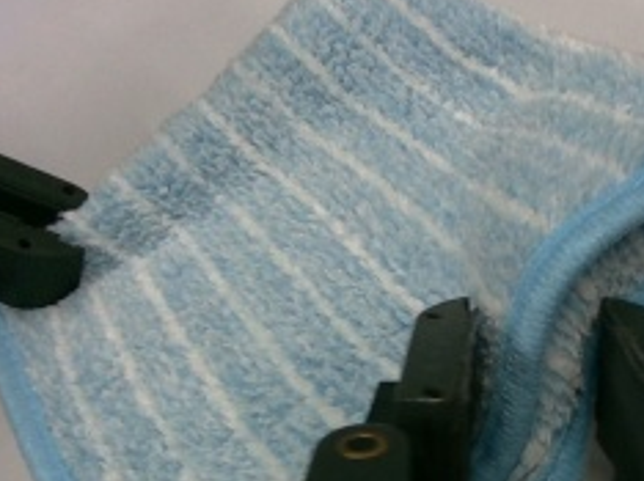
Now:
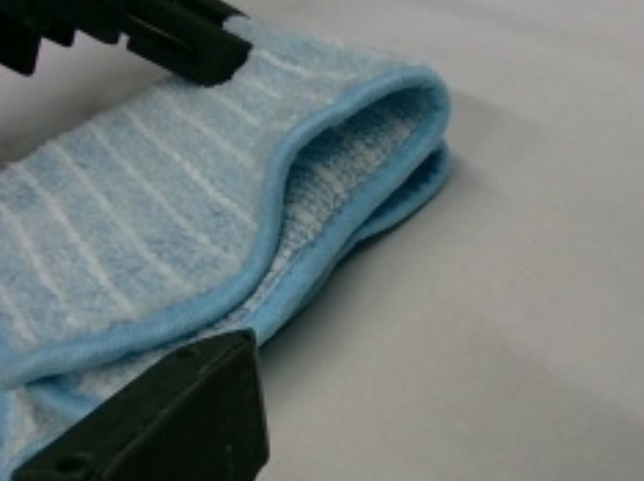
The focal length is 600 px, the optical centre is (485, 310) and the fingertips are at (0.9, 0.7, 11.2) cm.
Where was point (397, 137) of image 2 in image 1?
out of view
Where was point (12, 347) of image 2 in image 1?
out of view
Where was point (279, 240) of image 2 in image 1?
[533, 412]
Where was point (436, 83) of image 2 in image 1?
out of view
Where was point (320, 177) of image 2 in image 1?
[579, 293]
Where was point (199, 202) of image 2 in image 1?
[370, 298]
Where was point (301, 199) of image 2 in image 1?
[555, 335]
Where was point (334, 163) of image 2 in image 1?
[598, 268]
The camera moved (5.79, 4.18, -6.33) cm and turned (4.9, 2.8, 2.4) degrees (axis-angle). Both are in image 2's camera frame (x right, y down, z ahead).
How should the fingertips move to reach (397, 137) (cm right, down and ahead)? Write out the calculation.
Same point in image 1: out of view, so can't triangulate
Depth ≈ 17.4 cm
Right of the camera = (x - centre x) × depth / focal length = (397 - 485) × 17.4 / 600 = -2.6 cm
Down from the camera = (y - centre y) × depth / focal length = (137 - 310) × 17.4 / 600 = -5.0 cm
Offset = (right, down, depth) - fingertips = (-2.6, -5.0, 17.4) - (0.9, 0.7, 11.2) = (-3.5, -5.7, 6.2) cm
Between the fingers? no
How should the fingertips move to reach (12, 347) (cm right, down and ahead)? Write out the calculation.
Same point in image 1: out of view, so can't triangulate
Depth ≈ 16.6 cm
Right of the camera = (x - centre x) × depth / focal length = (12 - 485) × 16.6 / 600 = -13.1 cm
Down from the camera = (y - centre y) × depth / focal length = (347 - 310) × 16.6 / 600 = 1.0 cm
Offset = (right, down, depth) - fingertips = (-13.1, 1.0, 16.6) - (0.9, 0.7, 11.2) = (-14.0, 0.3, 5.4) cm
Between the fingers? no
